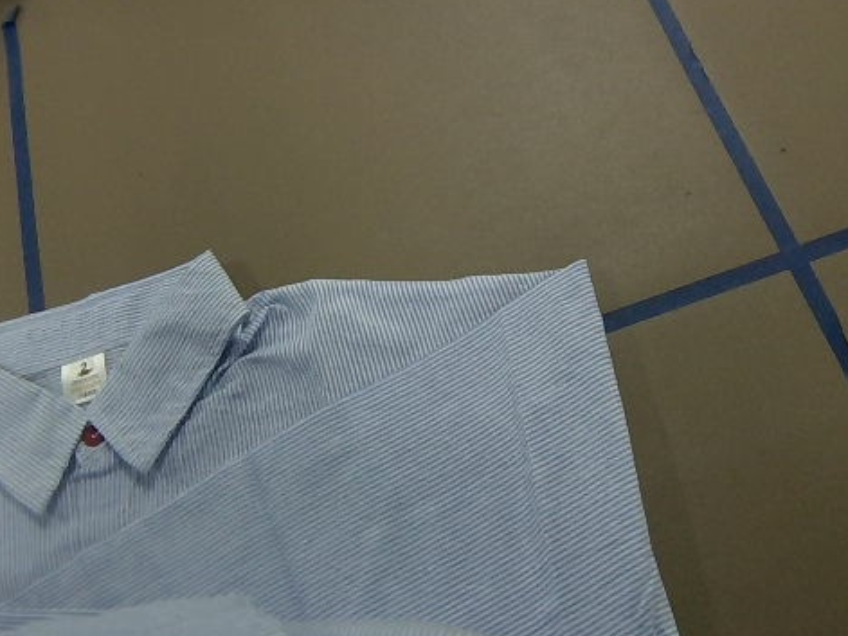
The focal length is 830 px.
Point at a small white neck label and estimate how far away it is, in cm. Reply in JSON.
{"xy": [85, 375], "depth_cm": 45.1}
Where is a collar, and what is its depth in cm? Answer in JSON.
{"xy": [18, 429], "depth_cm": 44.2}
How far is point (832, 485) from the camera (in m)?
0.367
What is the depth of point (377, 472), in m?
0.404
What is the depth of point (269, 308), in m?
0.449
